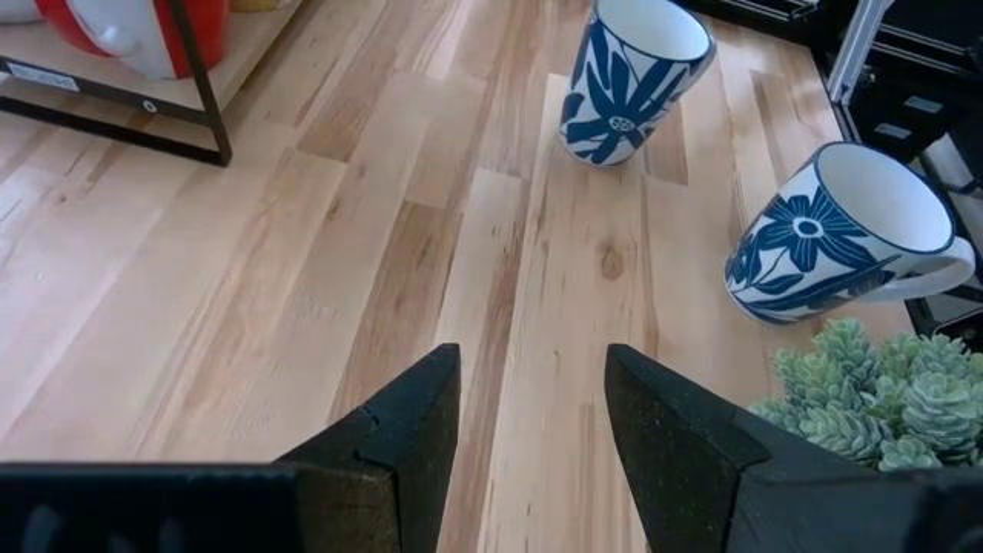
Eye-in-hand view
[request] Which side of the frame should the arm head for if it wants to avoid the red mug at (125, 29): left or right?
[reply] right
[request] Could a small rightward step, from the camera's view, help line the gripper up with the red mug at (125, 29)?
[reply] no
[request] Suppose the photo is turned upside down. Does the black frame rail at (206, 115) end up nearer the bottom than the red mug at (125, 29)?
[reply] no
